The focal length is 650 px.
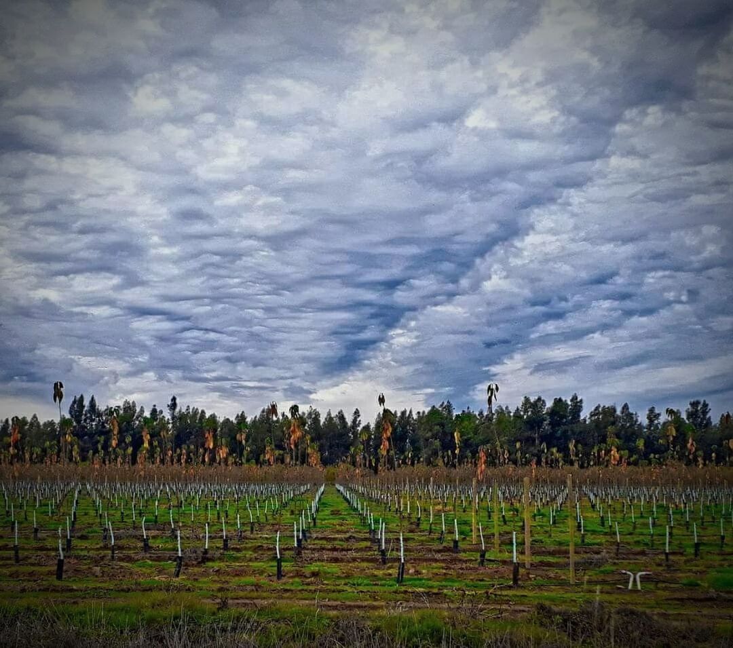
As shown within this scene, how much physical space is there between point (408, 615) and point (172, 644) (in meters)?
5.11

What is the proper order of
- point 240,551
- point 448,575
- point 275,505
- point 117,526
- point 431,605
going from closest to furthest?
point 431,605, point 448,575, point 240,551, point 117,526, point 275,505

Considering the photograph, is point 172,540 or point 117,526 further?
point 117,526

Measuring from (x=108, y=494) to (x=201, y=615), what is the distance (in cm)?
3944

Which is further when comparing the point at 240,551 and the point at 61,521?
the point at 61,521

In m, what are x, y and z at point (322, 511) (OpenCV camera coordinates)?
(-2.97, 12.71, 44.31)

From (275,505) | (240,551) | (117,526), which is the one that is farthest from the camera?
(275,505)

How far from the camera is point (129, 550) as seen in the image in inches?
1021

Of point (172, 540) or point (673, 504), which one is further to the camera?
point (673, 504)

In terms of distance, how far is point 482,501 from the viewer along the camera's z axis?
53281 millimetres

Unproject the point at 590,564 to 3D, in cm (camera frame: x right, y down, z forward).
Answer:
(801, 860, 2331)

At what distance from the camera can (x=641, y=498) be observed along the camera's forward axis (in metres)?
53.9

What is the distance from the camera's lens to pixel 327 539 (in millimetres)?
29453

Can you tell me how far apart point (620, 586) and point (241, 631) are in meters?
12.2

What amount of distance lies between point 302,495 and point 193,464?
18.3 m

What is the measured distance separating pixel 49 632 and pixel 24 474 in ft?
179

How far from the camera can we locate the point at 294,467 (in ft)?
236

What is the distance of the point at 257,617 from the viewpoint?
1442cm

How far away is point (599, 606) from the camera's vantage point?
14320mm

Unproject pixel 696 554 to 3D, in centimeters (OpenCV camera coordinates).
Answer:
(1260, 883, 2498)

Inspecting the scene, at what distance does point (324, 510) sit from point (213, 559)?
2139cm

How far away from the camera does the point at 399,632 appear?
41.8 ft

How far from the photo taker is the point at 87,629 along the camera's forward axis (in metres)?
12.7
